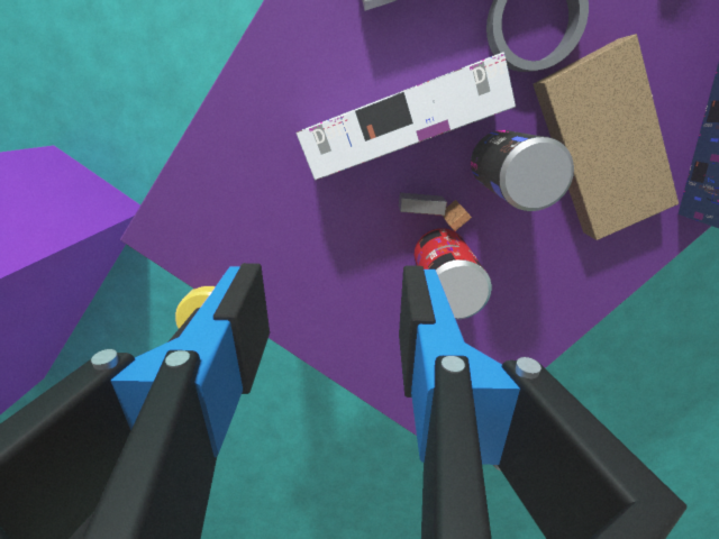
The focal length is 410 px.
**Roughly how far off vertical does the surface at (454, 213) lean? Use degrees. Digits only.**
1

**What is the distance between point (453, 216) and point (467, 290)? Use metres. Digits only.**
0.10

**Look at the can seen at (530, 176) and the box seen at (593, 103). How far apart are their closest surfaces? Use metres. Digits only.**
0.03

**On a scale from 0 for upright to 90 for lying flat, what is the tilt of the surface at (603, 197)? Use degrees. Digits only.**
90

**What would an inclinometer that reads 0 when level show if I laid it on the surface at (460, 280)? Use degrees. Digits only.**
0

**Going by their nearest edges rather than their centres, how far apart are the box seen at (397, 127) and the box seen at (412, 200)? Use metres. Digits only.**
0.06

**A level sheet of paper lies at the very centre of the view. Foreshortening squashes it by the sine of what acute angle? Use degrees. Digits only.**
68

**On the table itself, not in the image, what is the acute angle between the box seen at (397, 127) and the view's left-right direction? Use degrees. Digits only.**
20

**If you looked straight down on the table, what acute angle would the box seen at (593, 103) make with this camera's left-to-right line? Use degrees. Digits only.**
62

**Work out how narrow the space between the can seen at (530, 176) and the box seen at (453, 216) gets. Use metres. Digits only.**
0.03

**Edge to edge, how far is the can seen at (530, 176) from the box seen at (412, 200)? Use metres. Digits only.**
0.04

